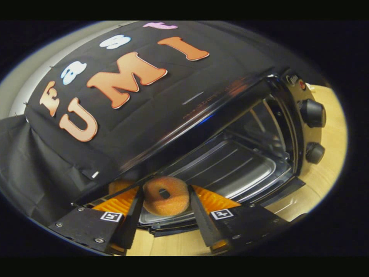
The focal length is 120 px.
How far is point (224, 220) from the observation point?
6.5 centimetres

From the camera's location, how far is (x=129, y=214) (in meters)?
0.076

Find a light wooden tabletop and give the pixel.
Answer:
[326, 173]

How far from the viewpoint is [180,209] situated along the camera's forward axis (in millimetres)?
116

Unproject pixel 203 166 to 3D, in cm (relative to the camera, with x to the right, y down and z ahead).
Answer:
(4.0, 6.3, 23.7)

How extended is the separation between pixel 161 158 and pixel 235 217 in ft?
0.271

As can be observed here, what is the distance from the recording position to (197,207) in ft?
0.321

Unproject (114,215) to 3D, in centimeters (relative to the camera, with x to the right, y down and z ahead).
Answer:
(-4.9, 6.6, 6.2)

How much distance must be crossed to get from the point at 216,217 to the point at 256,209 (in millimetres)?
36

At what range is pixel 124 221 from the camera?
0.214ft

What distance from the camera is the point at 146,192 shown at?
0.126 meters

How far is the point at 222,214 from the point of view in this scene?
0.236 feet

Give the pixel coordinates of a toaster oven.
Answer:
(242, 153)

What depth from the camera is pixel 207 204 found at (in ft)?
0.325
